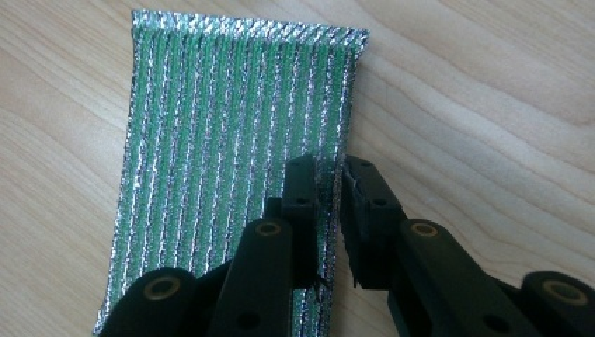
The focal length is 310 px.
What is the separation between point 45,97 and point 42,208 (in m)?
0.05

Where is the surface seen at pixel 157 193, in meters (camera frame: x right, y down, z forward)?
(-0.054, 0.010, 0.119)

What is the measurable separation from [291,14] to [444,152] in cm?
8.5

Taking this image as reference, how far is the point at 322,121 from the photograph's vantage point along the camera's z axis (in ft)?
0.36

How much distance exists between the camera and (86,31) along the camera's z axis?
0.450 feet

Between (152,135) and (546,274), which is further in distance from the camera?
(152,135)

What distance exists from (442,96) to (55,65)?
6.71 inches

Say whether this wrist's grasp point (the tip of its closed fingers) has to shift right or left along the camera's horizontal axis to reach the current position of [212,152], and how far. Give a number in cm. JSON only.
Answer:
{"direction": "left", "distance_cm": 4.2}

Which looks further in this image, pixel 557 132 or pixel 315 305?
pixel 557 132

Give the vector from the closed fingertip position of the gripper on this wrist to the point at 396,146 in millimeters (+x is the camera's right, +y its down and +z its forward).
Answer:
(31, -15, 11)

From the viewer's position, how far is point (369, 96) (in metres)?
0.12

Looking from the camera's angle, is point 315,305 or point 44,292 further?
point 44,292

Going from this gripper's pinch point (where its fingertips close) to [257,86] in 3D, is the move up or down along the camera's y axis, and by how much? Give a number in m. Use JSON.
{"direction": "up", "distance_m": 0.038}

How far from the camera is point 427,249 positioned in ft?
0.21

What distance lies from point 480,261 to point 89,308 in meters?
0.17

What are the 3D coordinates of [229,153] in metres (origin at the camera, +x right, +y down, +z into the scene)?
(-0.026, -0.006, 0.119)

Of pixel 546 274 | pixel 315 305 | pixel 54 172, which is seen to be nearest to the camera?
pixel 546 274

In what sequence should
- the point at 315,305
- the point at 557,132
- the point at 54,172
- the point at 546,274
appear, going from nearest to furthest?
the point at 546,274
the point at 315,305
the point at 557,132
the point at 54,172

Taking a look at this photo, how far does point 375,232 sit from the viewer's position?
0.07 meters

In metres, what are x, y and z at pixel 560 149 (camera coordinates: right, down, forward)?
(0.102, -0.007, 0.117)

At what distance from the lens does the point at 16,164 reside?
0.456 feet

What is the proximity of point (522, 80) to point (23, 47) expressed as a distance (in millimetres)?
217

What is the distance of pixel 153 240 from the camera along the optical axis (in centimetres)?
10.0

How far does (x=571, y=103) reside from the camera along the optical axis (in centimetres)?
11.7

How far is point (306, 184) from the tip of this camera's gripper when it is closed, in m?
0.03

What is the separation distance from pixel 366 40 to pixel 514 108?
0.209 feet

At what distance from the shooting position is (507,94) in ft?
0.39
